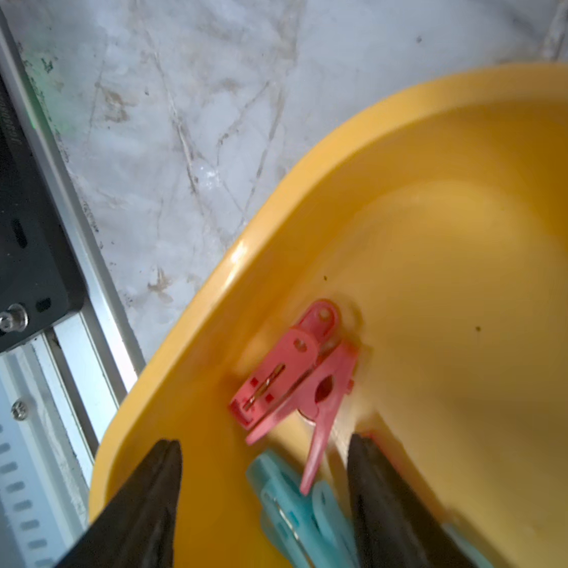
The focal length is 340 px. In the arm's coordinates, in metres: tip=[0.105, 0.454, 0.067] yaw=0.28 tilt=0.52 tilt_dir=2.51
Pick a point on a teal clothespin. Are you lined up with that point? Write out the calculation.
Teal clothespin: at (308, 528)
Where the gripper would land: (296, 406)
Error right in the picture ~ 0.005 m
Error up in the picture ~ -0.041 m
Picture right, in the arm's axes = (cos(yaw), sin(yaw)) = (cos(0.28), sin(0.28)) = (0.961, 0.276)
Picture up, in the arm's axes = (-sin(yaw), cos(yaw)) = (-0.276, 0.961)
Move = error right * picture right + error up * picture up = 0.005 * (0.961, 0.276) + (-0.041) * (-0.276, 0.961) = (0.016, -0.038) m
New position = tip + move = (0.105, 0.454) + (0.016, -0.038) = (0.121, 0.416) m
Length of the move = sqrt(0.016**2 + (-0.038)**2) = 0.041 m
Lined up (within 0.02 m)? 0.041 >= 0.02, so no
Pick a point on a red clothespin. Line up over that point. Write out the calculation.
Red clothespin: at (291, 359)
Where the gripper would land: (296, 406)
Error right in the picture ~ -0.003 m
Error up in the picture ~ 0.015 m
Picture right, in the arm's axes = (cos(yaw), sin(yaw)) = (cos(0.28), sin(0.28)) = (0.961, 0.276)
Picture up, in the arm's axes = (-sin(yaw), cos(yaw)) = (-0.276, 0.961)
Move = error right * picture right + error up * picture up = -0.003 * (0.961, 0.276) + 0.015 * (-0.276, 0.961) = (-0.007, 0.014) m
New position = tip + move = (0.105, 0.454) + (-0.007, 0.014) = (0.098, 0.468) m
Length of the move = sqrt((-0.007)**2 + 0.014**2) = 0.016 m
Lined up before the move (within 0.02 m)? 0.016 < 0.02, so yes
